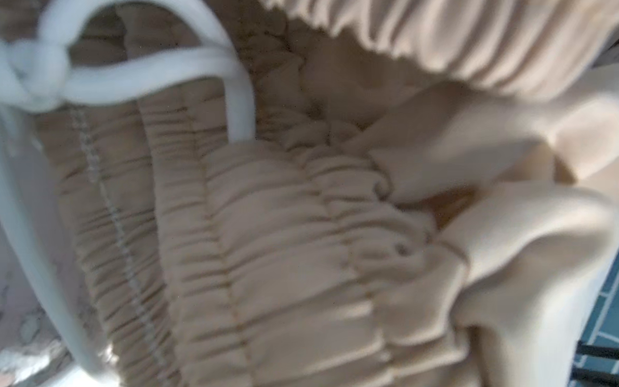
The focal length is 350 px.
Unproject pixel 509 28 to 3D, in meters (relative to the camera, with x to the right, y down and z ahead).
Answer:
(0.024, -0.019, 0.053)

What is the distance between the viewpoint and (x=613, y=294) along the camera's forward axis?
26.52 inches

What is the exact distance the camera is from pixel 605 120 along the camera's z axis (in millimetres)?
74

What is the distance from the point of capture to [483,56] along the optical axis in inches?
2.15

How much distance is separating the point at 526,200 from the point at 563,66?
0.72 inches

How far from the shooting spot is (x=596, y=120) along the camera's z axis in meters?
0.074

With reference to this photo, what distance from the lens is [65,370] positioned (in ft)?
0.285

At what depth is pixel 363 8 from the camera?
5.3cm

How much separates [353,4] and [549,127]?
0.041m

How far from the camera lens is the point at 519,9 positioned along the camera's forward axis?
2.06 inches

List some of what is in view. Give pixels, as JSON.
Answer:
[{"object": "gathered waistband", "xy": [252, 292]}]

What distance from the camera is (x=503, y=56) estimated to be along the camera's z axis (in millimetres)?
55

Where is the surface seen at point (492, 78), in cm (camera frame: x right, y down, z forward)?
(2.5, -1.4, 5.7)

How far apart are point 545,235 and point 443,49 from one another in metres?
0.034
